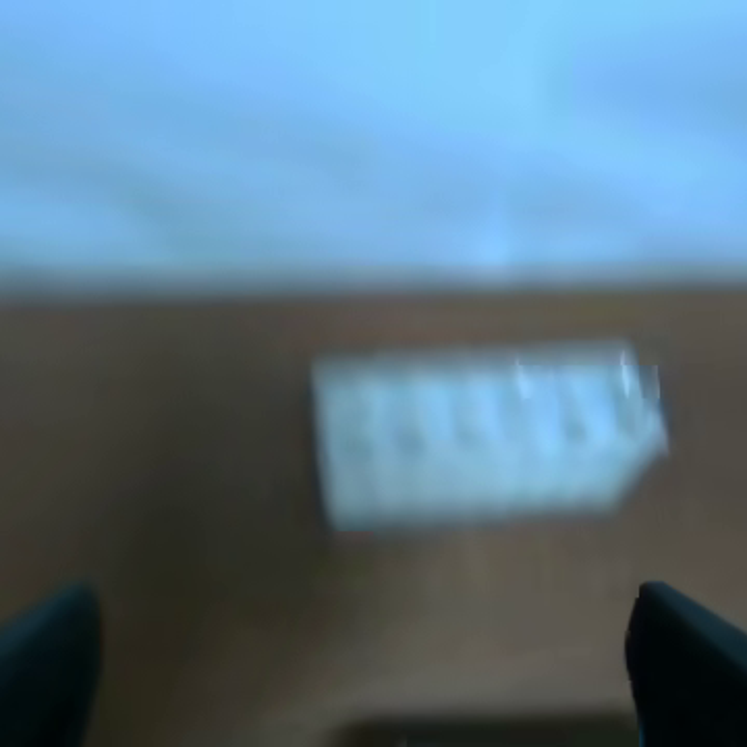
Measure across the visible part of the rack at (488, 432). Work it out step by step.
True span ≈ 19.8 cm
Edges: (318, 445), (665, 420)
Apparent span = √((665 − 318)² + (445 − 420)²) = 348 px
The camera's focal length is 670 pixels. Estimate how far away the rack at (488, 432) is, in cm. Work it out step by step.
Distance = focal length × true span ÷ apparent span = 670 × 19.8 ÷ 348 = 38.1 cm
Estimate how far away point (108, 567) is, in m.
0.418
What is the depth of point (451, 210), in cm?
45.7
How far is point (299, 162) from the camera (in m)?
0.419
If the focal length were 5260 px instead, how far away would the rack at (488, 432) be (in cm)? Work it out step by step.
Distance = focal length × true span ÷ apparent span = 5260 × 19.8 ÷ 348 = 299.3 cm
